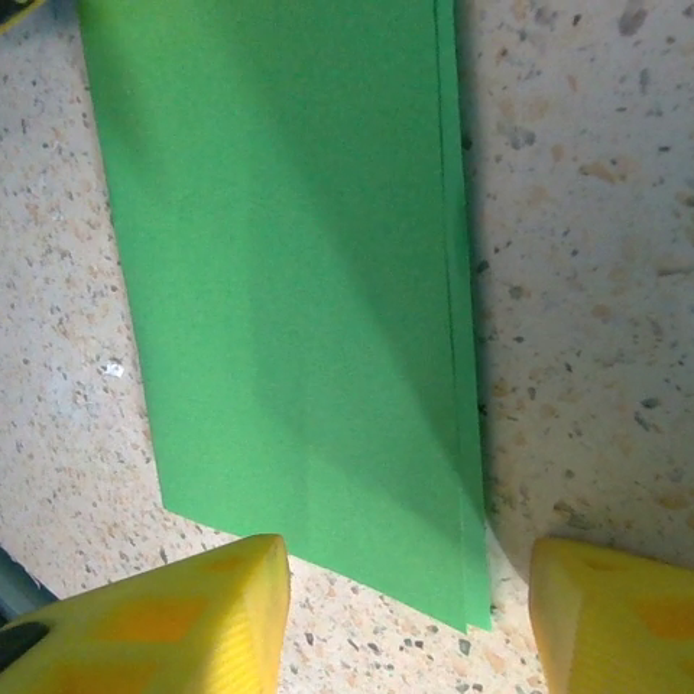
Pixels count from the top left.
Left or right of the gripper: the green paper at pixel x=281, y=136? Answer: Looks like left.
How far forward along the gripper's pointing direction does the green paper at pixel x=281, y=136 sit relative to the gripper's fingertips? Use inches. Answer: Estimated 1.6 in.
